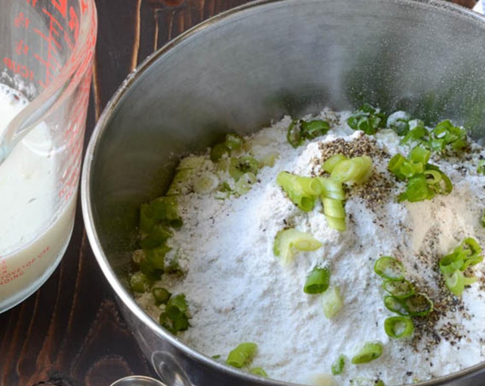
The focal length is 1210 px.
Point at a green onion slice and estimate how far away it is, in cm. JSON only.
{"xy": [293, 244], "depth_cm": 53.4}
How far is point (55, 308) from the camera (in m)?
0.594
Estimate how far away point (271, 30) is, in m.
0.612
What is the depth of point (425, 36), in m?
0.612
